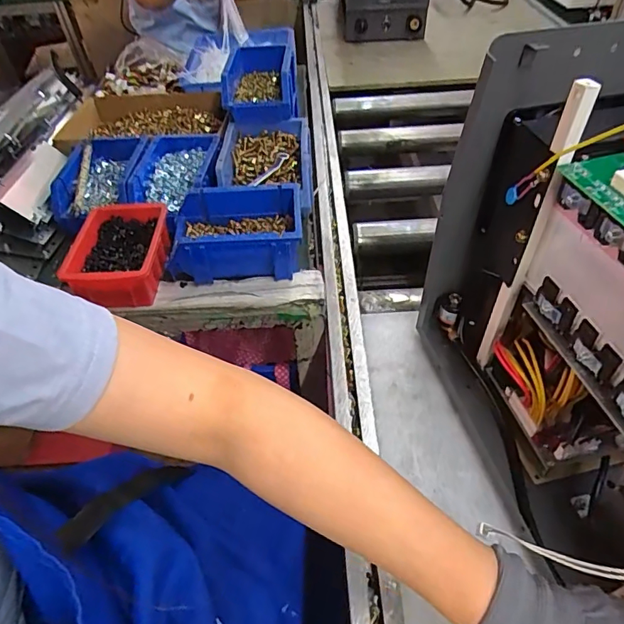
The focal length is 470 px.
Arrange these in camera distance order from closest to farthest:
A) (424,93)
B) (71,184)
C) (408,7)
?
(71,184), (424,93), (408,7)

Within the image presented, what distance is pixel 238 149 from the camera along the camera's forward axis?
70.5 cm

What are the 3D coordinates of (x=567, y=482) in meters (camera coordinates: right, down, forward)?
(0.223, 0.149, 0.414)

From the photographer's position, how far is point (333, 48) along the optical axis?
1201mm

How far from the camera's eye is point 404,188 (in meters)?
0.816

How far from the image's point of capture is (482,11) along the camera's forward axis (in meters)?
1.287

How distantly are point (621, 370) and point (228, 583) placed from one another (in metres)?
0.397

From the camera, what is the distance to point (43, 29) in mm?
1731

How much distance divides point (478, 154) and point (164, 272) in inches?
14.76

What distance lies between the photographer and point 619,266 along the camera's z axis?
29.4 cm

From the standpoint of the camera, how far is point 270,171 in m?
0.660

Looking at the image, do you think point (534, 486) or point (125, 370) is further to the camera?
point (534, 486)

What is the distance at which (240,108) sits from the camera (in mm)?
707

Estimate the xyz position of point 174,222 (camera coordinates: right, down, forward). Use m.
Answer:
(-0.179, -0.116, 0.618)

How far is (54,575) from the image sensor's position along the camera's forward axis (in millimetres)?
237

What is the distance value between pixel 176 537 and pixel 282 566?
124 millimetres

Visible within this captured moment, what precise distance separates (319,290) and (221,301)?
0.378 ft

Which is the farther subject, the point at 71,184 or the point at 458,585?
the point at 71,184

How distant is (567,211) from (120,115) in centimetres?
80.8

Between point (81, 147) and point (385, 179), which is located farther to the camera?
point (385, 179)

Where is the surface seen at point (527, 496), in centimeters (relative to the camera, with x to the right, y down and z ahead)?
(18.6, 15.9, 41.0)

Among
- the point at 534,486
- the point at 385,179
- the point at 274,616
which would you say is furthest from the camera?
the point at 385,179

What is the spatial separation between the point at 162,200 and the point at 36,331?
0.437m
